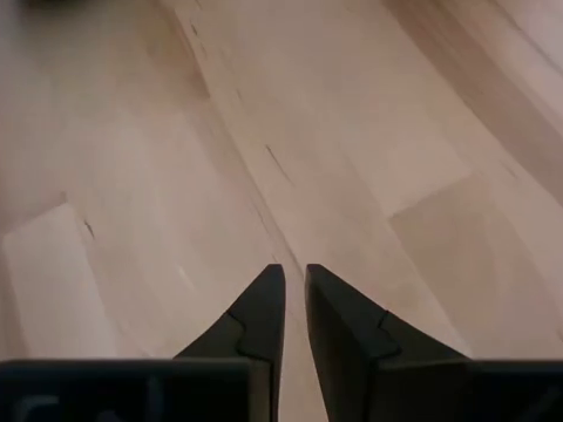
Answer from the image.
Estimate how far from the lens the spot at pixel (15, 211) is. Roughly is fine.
19 cm
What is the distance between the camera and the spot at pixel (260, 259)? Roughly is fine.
18 cm
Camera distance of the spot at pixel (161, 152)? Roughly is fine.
20 cm
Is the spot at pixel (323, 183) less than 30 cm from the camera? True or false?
true
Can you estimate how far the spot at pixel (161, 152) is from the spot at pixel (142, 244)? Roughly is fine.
5 cm
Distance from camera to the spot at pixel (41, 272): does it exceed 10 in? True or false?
false
